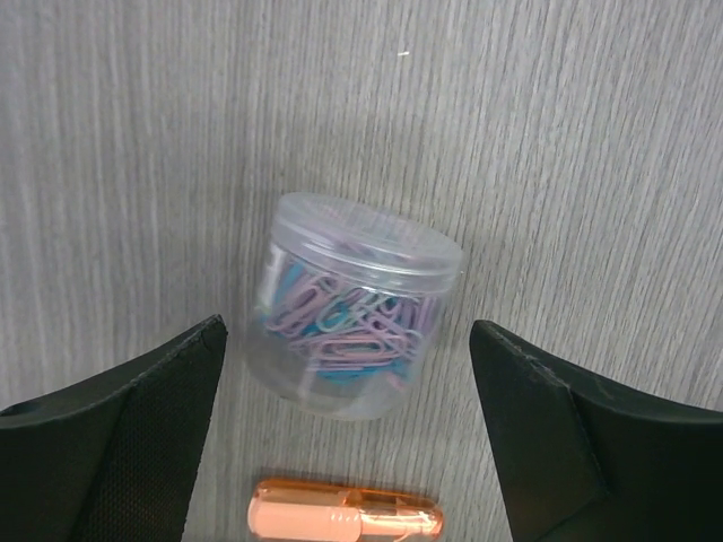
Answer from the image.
Query: What depth does the camera see the table located at column 565, row 136 at? I need it in cm.
Result: 15.8 cm
Query: How distant is the table located at column 565, row 136 from pixel column 586, row 189? I need it in cm.
Result: 2.1 cm
Query: What is the depth value of the orange marker located at column 345, row 514? I need it in cm.
Result: 18.9 cm
Query: Checking: how far is pixel column 559, row 385 from my camera right now? I need it in cm.
Result: 8.9 cm
Query: Determine whether pixel column 586, row 189 is positioned farther from the camera than pixel column 386, row 440.
Result: no
